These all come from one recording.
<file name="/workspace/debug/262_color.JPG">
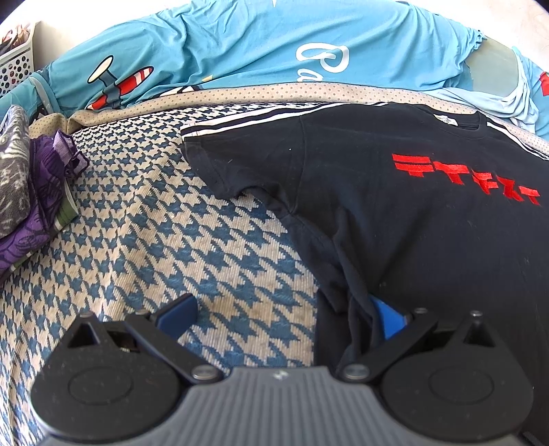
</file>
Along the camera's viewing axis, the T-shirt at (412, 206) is 183mm out.
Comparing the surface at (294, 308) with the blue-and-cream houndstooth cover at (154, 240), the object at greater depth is the blue-and-cream houndstooth cover at (154, 240).
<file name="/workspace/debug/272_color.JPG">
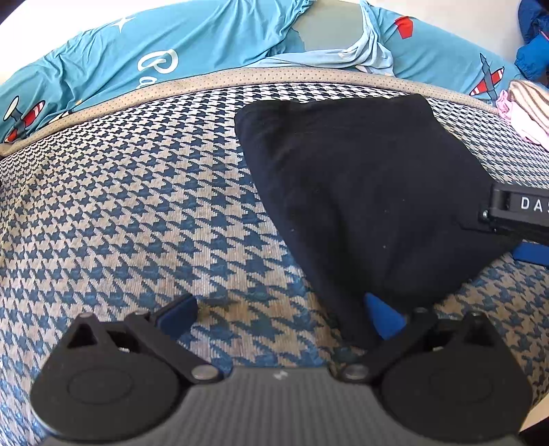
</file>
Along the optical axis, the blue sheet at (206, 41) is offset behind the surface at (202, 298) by 176mm.
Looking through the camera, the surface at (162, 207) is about 208mm away.
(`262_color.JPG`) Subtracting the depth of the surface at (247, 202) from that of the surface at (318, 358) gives -77mm.
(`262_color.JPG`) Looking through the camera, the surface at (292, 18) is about 273mm away.
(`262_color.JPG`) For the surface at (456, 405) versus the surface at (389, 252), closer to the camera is the surface at (456, 405).
